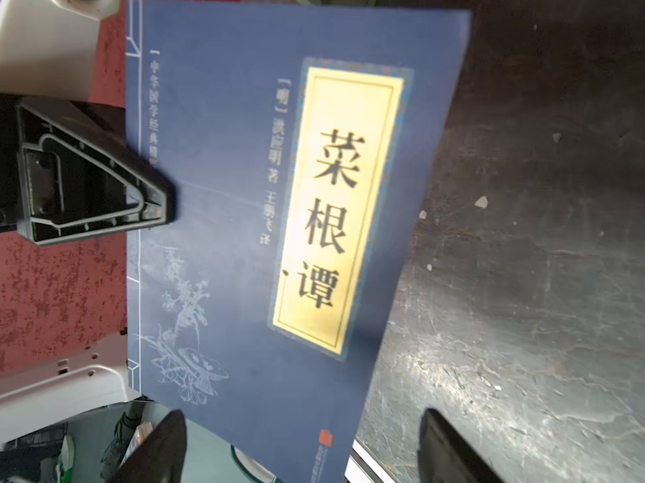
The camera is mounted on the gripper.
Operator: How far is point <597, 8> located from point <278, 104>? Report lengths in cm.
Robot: 24.5
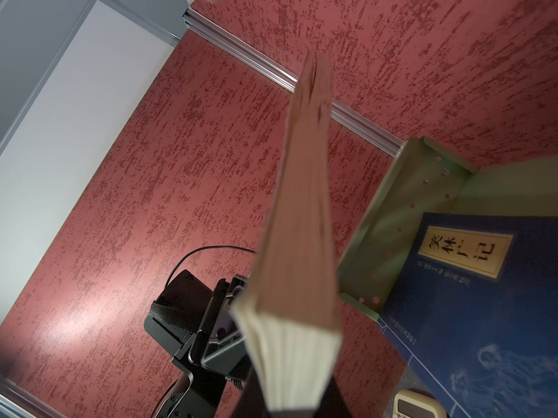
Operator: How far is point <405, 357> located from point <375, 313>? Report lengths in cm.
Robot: 6.4
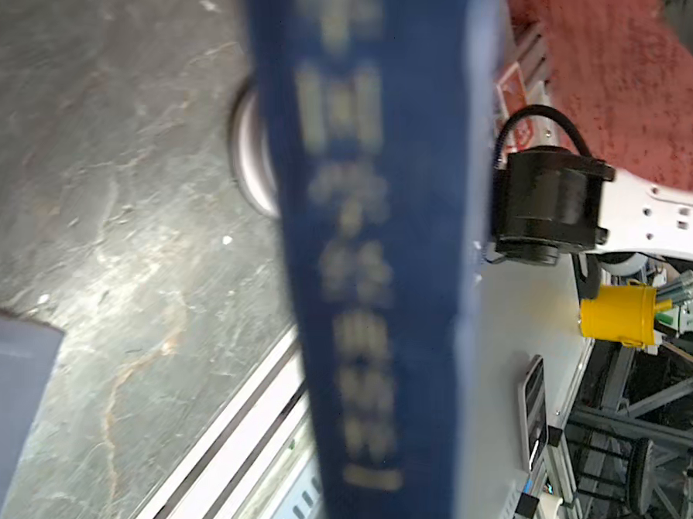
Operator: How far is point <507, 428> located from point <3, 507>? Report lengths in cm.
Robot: 56.3
